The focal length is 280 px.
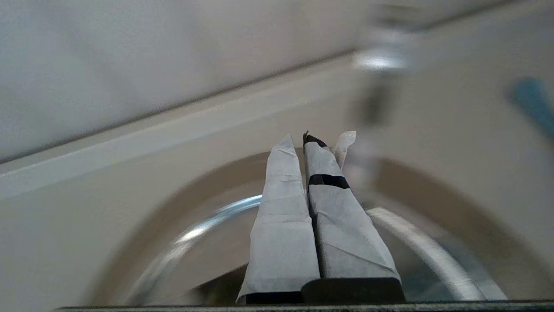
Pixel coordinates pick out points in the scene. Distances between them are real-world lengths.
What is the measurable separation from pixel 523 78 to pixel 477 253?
0.17 meters

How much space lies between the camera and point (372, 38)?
25.6 centimetres

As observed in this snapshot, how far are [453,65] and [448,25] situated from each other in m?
0.04

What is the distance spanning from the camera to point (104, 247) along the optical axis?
221mm

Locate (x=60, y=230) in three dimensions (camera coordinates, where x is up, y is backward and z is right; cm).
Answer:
(-6.3, -23.5, -18.6)

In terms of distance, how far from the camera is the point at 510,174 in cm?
20.1

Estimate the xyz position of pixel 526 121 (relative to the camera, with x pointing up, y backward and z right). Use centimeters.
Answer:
(2.8, -22.2, 19.9)

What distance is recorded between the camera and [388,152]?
0.23m

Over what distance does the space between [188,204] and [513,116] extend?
273 mm

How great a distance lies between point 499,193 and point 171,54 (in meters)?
0.27

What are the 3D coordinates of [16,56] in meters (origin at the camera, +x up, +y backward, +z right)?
(0.070, -0.195, -0.185)

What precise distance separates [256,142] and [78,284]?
17.5 cm

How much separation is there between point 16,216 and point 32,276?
0.07 metres

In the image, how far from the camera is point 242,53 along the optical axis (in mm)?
237

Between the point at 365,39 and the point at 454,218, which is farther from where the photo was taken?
the point at 365,39

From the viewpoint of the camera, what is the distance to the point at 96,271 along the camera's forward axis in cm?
21.1

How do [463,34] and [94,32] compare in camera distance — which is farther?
[463,34]

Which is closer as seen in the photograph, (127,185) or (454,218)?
(454,218)

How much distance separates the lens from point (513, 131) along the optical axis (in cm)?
21.9

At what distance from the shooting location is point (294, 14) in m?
0.22

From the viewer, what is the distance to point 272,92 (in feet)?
0.81
